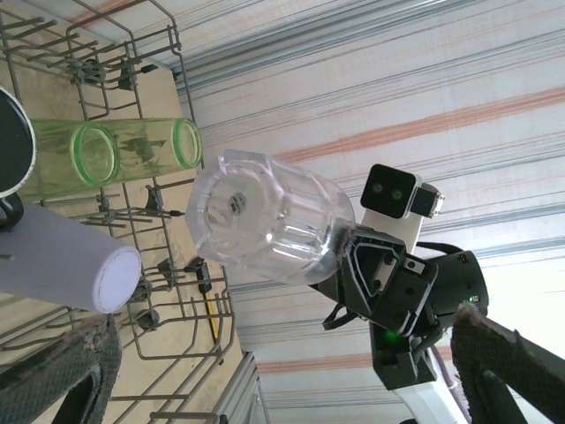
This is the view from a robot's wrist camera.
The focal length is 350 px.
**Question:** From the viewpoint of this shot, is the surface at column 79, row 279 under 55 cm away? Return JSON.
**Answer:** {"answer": true}

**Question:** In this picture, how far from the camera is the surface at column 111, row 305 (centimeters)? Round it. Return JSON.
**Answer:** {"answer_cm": 29}

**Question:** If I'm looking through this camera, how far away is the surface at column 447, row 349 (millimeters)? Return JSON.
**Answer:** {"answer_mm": 797}

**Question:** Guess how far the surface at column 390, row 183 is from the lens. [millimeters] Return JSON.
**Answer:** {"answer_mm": 298}

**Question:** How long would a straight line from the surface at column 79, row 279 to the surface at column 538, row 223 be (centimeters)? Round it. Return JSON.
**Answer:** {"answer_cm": 84}

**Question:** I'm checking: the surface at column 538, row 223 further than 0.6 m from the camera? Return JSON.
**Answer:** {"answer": true}

